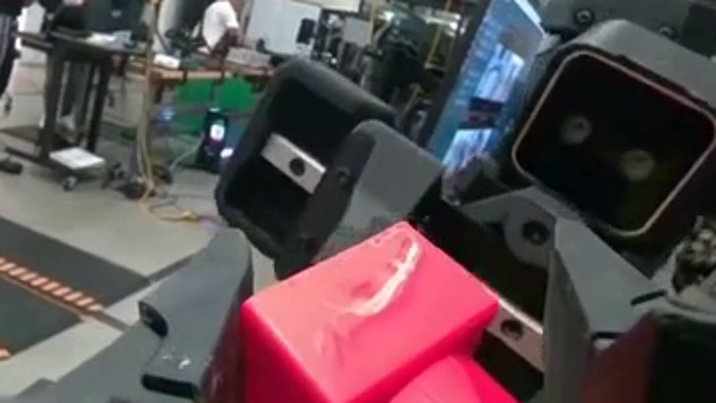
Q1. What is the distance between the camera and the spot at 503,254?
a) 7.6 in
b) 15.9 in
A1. a)

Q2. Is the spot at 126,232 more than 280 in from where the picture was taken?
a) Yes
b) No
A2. b)

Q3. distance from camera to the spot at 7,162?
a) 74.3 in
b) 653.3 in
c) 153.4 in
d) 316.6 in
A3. c)

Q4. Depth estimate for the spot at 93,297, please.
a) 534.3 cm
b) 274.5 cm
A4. b)

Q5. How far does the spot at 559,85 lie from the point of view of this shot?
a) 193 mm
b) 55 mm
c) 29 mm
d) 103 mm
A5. a)

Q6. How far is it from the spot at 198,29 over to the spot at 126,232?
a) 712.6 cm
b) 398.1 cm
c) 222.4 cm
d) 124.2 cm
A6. c)

